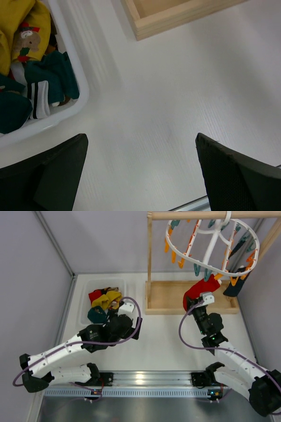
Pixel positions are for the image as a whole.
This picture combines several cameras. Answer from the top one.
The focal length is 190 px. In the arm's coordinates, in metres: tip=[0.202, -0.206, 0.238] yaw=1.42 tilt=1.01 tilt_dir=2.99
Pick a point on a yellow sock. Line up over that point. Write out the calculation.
Yellow sock: pixel (25, 38)
Going straight down, the gripper lands at: (140, 139)
Offset right in the picture ≈ -0.203 m
Offset up in the picture ≈ 0.177 m
Picture right, in the arm's axes = (cos(yaw), sin(yaw)) = (cos(1.42), sin(1.42)) = (0.150, 0.989)
Picture up, in the arm's axes = (-sin(yaw), cos(yaw)) = (-0.989, 0.150)
Move = offset right × picture right + offset up × picture up = -0.203 × (0.150, 0.989) + 0.177 × (-0.989, 0.150) = (-0.206, -0.174) m
New position = tip + move = (0.202, -0.206) + (-0.206, -0.174) = (-0.004, -0.380) m
Length of the move = √((-0.206)² + (-0.174)²) = 0.270 m
Lined up before moving (within 0.02 m)? 0.270 ≥ 0.02, so no
